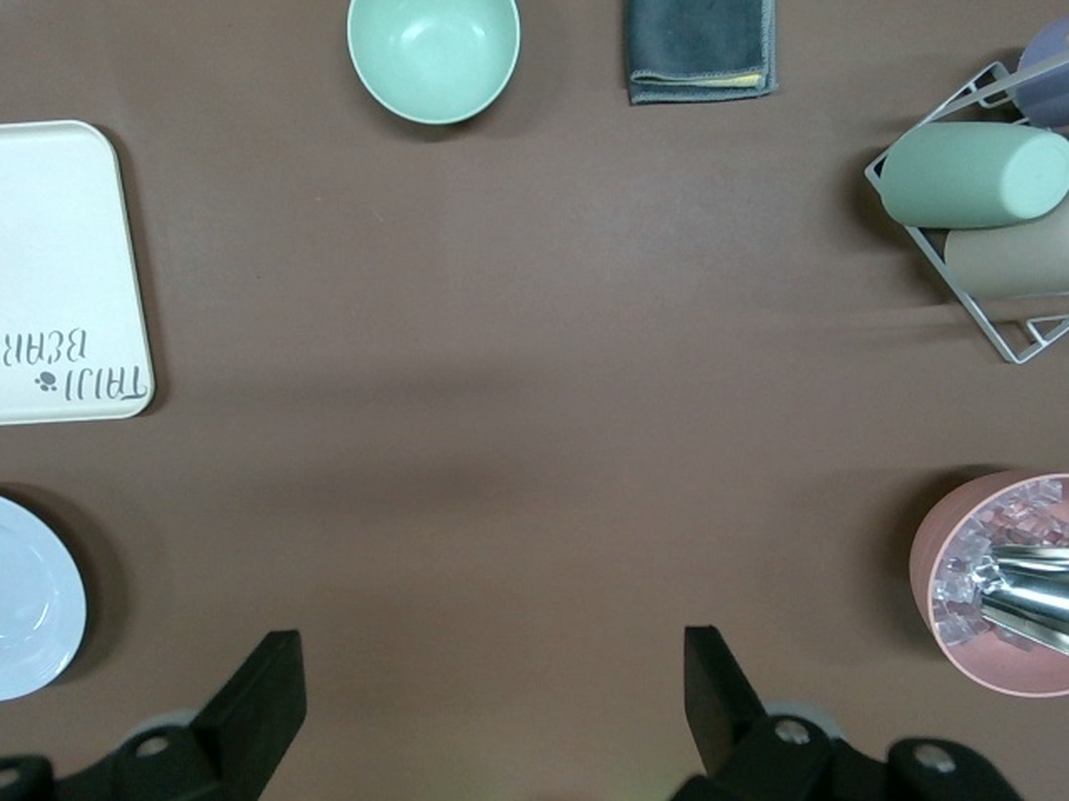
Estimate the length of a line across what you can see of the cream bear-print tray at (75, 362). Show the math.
Real size: about 27.0 cm
Edges: (76, 122), (76, 419)
Apparent size = 419 - 122 = 297 px
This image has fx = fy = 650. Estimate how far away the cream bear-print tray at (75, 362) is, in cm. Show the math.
Depth = focal length * real size / apparent size = 650 * 27.0 / 297 = 59.1 cm
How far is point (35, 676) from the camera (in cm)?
62.6
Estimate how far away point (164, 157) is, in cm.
57.2
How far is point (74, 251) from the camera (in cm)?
58.5
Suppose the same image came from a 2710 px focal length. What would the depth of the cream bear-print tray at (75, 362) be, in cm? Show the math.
Depth = focal length * real size / apparent size = 2710 * 27.0 / 297 = 246.4 cm
